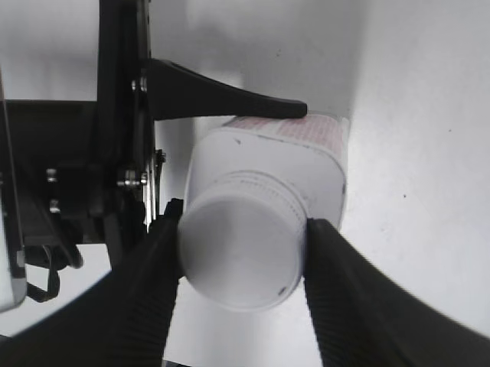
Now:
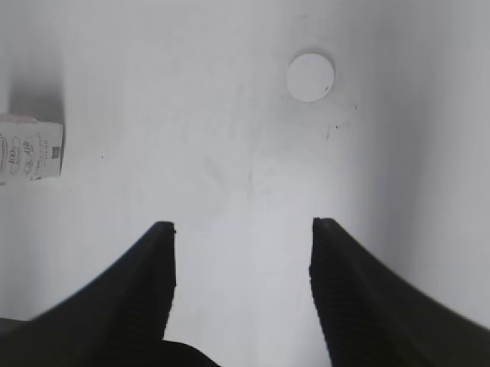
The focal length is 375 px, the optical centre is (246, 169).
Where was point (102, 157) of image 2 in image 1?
[409, 178]
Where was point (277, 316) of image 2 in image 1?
out of view
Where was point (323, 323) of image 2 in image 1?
on the gripper
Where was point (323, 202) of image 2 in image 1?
out of view
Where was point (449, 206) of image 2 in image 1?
out of view
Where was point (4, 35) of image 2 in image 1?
out of view
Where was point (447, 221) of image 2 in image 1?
out of view
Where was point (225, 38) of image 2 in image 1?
out of view
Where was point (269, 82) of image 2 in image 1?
out of view
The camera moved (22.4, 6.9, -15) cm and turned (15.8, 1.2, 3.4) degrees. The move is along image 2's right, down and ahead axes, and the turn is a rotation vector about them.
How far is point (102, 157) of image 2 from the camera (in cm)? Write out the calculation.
Same point in image 1: (409, 178)
Lens distortion: small
Corrected for the turn = (409, 178) rotated by (-15.8, -1.2, -3.4) degrees = (410, 274)
Disparity in x = 410 - 102 = 308 px
Pixels from centre = 410 - 246 = 164 px
Depth = (focal length * move right - pixels from centre * move ahead) / disparity = (375 * 22.4 - 164 * (-15)) / 308 = (8400 - (-2460)) / 308 = 10860 / 308 = 35.3 cm
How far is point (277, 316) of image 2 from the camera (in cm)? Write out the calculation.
Same point in image 1: out of view, so can't triangulate
Depth by eye: about 34.1 cm
